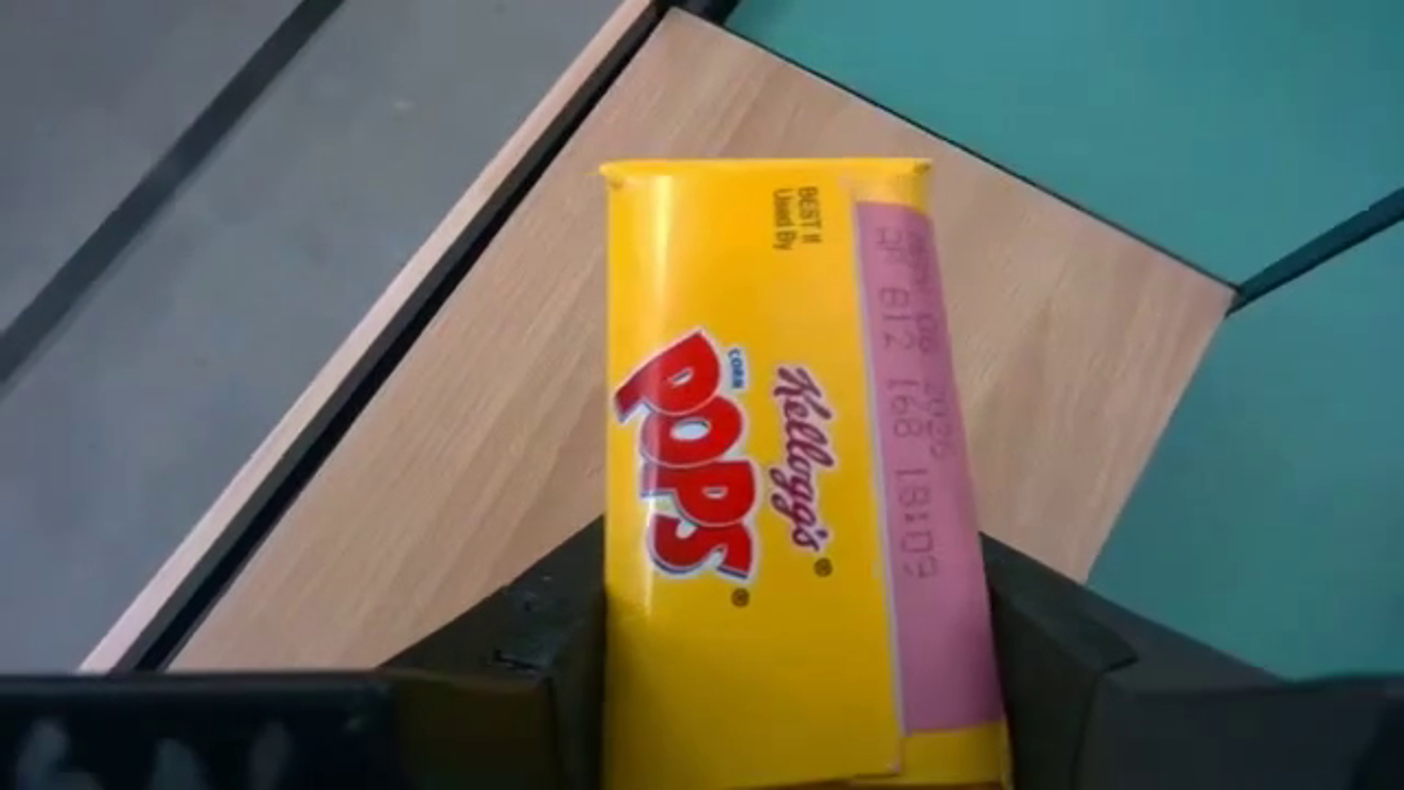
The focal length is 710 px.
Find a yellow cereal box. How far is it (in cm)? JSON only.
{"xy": [801, 661], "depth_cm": 7.0}
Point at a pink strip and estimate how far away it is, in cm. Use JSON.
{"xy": [929, 494], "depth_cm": 7.5}
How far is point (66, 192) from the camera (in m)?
1.394
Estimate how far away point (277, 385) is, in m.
1.263
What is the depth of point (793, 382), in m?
0.078
